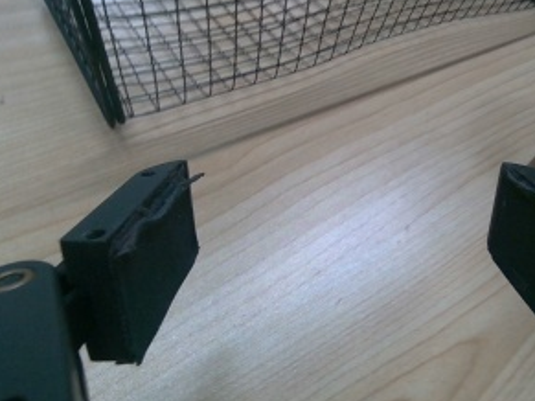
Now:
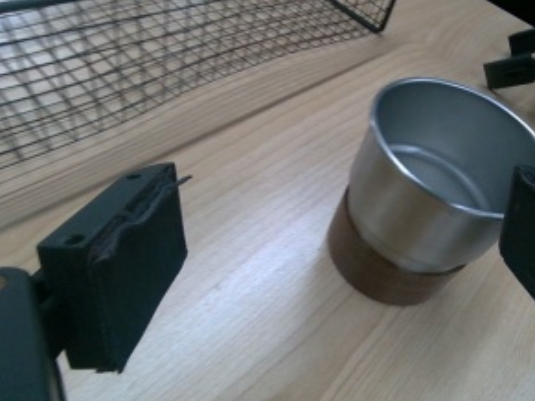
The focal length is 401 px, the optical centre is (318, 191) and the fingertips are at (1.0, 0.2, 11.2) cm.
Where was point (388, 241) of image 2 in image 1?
out of view
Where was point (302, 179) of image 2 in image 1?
[480, 139]
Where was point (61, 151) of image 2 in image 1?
[259, 87]
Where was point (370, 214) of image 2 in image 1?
out of view
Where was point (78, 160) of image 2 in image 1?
[273, 97]
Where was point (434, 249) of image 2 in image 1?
out of view
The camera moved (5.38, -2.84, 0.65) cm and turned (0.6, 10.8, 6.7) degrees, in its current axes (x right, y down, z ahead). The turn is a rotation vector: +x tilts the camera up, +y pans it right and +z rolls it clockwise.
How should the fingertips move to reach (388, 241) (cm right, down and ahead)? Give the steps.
Match in image 1: out of view, so can't triangulate
Depth by eye ≈ 16.5 cm
Right of the camera = (x − centre x) × depth / focal length = (388 − 318) × 16.5 / 401 = 2.9 cm
Down from the camera = (y − centre y) × depth / focal length = (241 − 191) × 16.5 / 401 = 2.1 cm
From the fingertips = (right, down, depth) − fingertips = (2.9, 2.1, 16.5) − (1.0, 0.2, 11.2) = (1.9, 1.9, 5.3) cm
Is that point where the fingertips would close? no
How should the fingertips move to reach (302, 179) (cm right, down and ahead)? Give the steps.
Match in image 1: (480, 139)
Lens distortion: small
Corrected for the turn = (480, 139) rotated by (-0.6, -10.8, -6.7) degrees = (391, 133)
Disparity in x = 391 − 302 = 89 px
Pixels from centre = 391 − 318 = 73 px
Depth = (focal length × move right − pixels from centre × move ahead) / disparity = (401 × 5.38 − 73 × 0.65) / 89 = (2157.38 − 47.45) / 89 = 2109.93 / 89 = 23.7 cm
Right of the camera = (x − centre x) × depth / focal length = (302 − 318) × 23.7 / 401 = -0.9 cm
Down from the camera = (y − centre y) × depth / focal length = (179 − 191) × 23.7 / 401 = -0.7 cm
From the fingertips = (right, down, depth) − fingertips = (-0.9, -0.7, 23.7) − (1.0, 0.2, 11.2) = (-1.9, -0.9, 12.5) cm
Is that point where the fingertips would close? no
